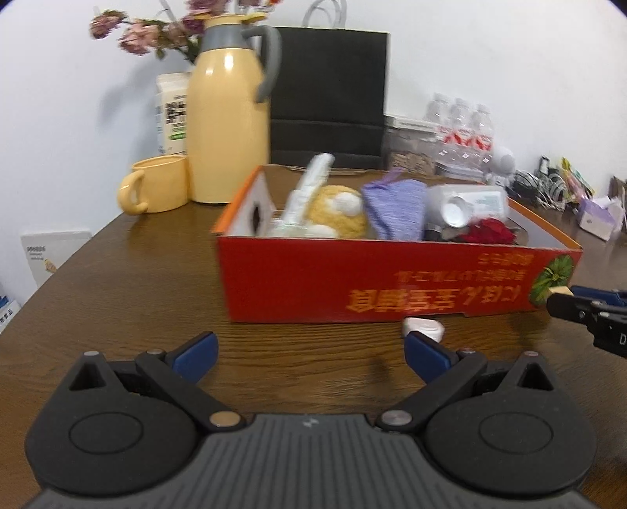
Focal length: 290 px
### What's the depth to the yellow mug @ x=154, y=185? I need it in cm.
38.6 cm.

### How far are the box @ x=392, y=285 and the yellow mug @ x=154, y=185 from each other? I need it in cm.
Close to 37.4 cm.

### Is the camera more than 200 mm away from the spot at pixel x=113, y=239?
yes

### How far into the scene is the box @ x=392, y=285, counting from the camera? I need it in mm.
The depth is 193 mm.

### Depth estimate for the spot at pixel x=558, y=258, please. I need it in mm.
The camera is 190 mm from the spot at pixel x=558, y=258.

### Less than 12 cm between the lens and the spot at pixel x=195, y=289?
no

